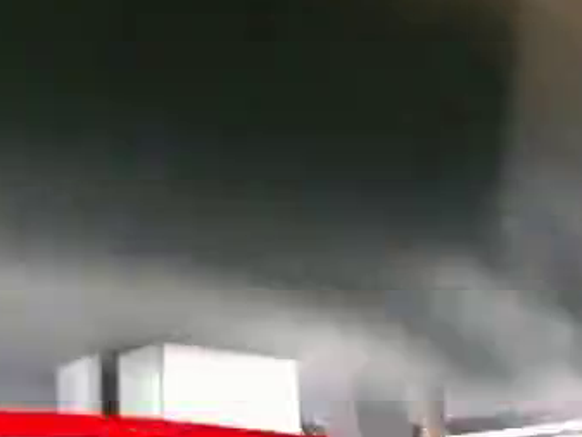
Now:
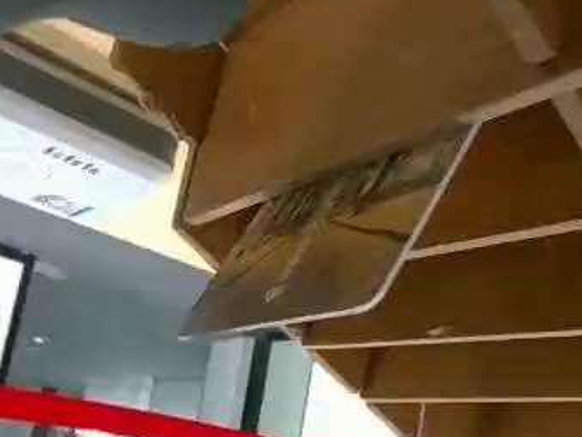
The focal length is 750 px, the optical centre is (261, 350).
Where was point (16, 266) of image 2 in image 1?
out of view
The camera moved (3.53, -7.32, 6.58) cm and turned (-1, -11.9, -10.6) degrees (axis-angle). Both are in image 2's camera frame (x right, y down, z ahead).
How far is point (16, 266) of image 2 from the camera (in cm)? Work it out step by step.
Same point in image 1: out of view, so can't triangulate
Depth ≈ 345.1 cm
